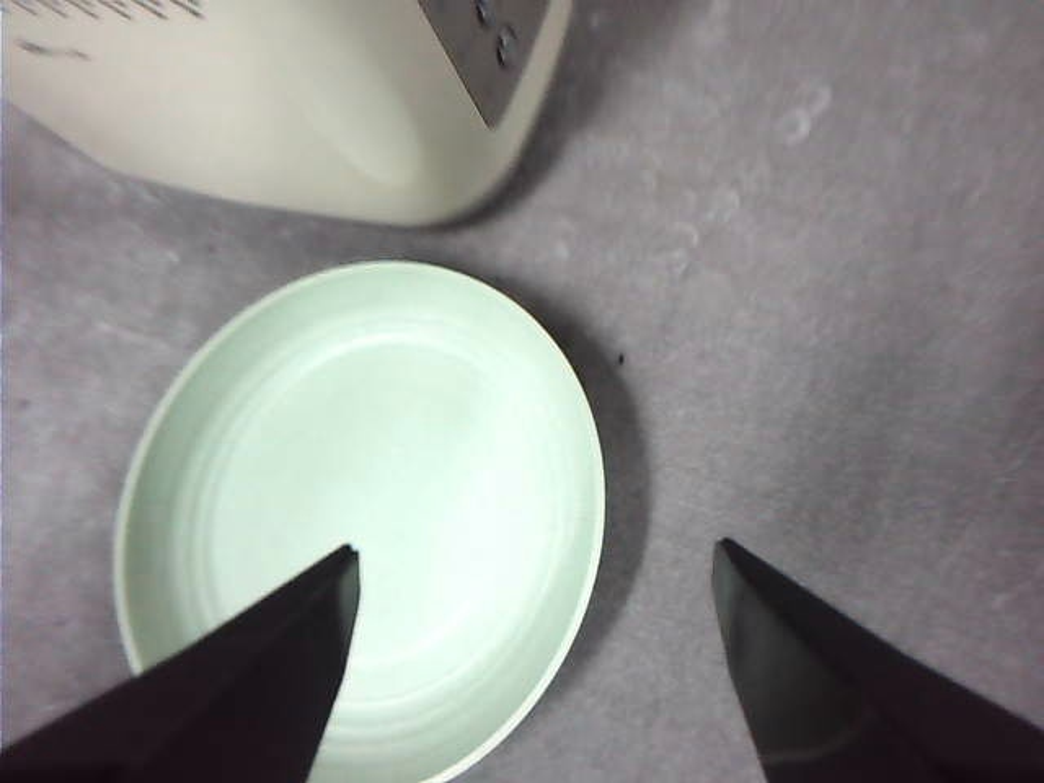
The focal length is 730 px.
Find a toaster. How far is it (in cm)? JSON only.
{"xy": [364, 110], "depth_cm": 24.3}
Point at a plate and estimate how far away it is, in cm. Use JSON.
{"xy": [385, 408], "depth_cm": 30.7}
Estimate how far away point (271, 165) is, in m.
0.289
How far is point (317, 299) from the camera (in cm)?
31.2
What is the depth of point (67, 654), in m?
0.319
